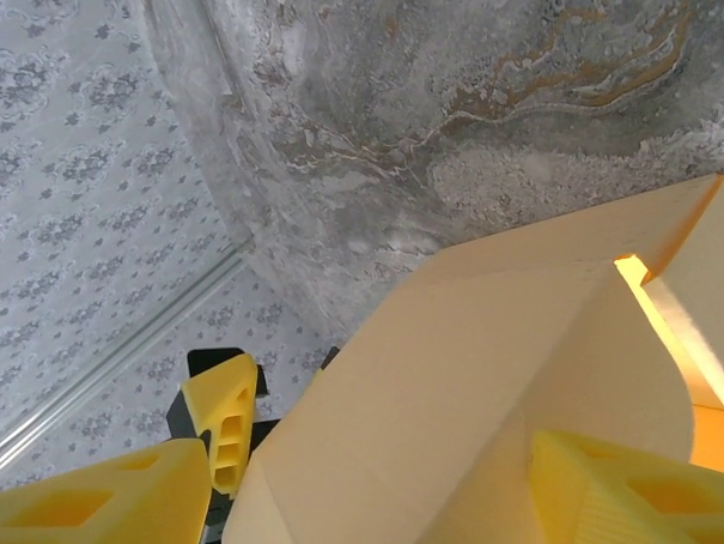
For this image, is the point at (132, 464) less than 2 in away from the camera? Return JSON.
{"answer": false}
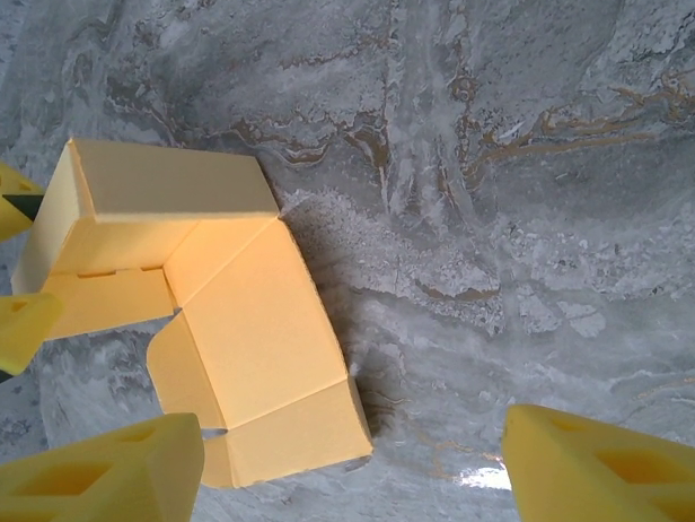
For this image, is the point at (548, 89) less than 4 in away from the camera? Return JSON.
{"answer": false}
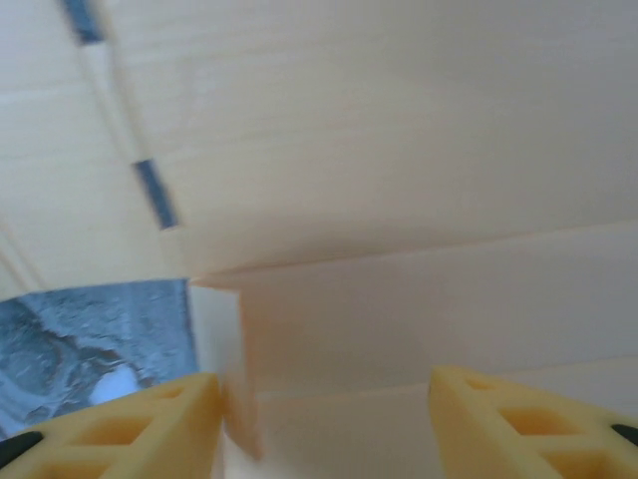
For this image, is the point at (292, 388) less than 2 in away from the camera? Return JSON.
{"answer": false}
